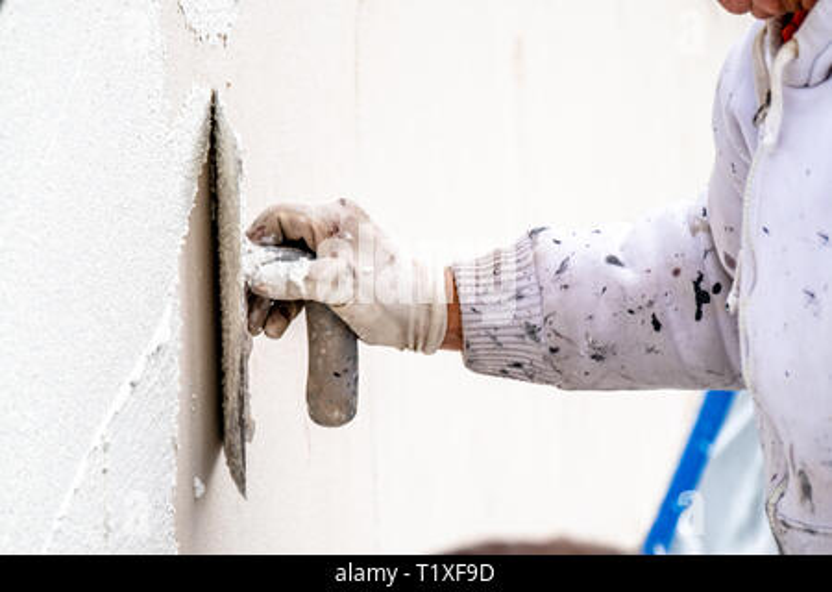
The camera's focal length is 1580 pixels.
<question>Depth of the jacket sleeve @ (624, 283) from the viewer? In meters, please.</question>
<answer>About 1.153 meters.</answer>
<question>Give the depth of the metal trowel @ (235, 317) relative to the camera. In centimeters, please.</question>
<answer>About 103.1 centimeters.</answer>
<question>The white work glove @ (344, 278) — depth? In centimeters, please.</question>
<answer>About 109.5 centimeters.</answer>
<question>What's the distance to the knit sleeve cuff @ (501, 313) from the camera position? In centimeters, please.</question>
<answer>About 116.6 centimeters.</answer>
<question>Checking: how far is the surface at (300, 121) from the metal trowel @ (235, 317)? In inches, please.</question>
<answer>About 10.1 inches.</answer>
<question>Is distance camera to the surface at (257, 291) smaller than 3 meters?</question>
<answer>Yes.</answer>
